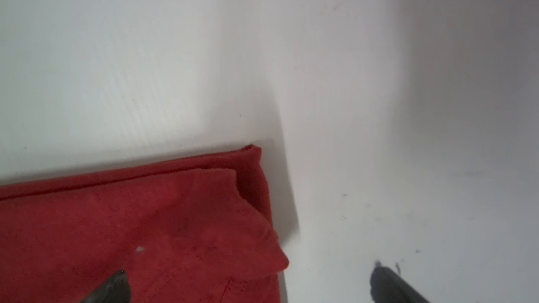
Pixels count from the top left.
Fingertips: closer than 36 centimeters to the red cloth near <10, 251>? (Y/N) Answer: Y.
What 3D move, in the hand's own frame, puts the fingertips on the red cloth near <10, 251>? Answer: Left by 14.2 centimeters, down by 3.2 centimeters, forward by 4.0 centimeters.
